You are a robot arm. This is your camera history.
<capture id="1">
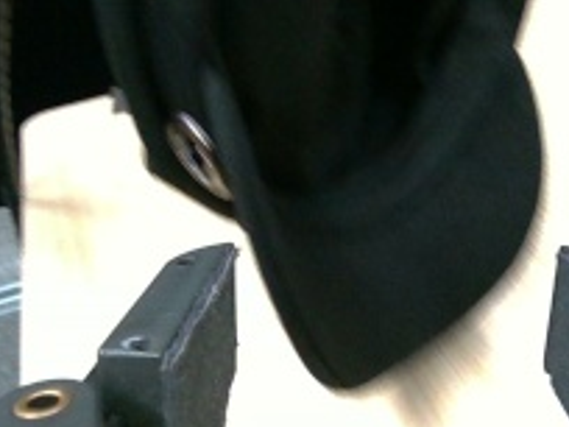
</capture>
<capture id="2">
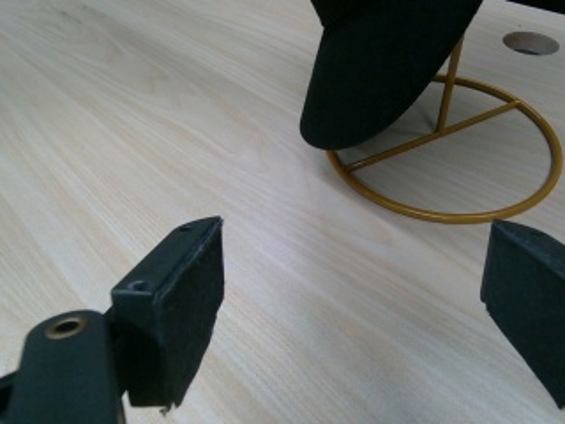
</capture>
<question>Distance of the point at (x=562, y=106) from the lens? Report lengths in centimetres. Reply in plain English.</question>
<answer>That's 27.4 centimetres.</answer>
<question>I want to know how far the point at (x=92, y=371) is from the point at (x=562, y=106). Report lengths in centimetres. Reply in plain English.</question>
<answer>Around 34.0 centimetres.</answer>
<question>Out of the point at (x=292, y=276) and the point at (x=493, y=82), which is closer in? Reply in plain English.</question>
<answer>The point at (x=292, y=276), I think.</answer>
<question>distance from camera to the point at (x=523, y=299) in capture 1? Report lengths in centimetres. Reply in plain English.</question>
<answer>It's about 31.7 centimetres away.</answer>
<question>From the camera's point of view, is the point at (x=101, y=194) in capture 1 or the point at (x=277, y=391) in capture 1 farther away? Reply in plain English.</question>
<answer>the point at (x=101, y=194) in capture 1</answer>
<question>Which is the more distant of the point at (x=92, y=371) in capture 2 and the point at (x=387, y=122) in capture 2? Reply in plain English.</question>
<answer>The point at (x=387, y=122) in capture 2, it's more distant.</answer>
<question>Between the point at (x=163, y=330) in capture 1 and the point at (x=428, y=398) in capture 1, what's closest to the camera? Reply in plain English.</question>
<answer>Closer: the point at (x=163, y=330) in capture 1</answer>
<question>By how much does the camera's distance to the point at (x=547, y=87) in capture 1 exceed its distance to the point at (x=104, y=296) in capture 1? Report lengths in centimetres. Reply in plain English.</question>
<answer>The point at (x=547, y=87) in capture 1 sits 10.7 centimetres further back.</answer>
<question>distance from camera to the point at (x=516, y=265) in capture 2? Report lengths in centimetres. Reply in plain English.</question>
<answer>Looks like 8.0 centimetres.</answer>
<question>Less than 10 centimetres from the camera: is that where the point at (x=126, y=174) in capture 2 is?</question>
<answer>No</answer>
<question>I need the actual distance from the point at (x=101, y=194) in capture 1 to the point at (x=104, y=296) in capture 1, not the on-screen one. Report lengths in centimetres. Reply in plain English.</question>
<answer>10.3 centimetres</answer>
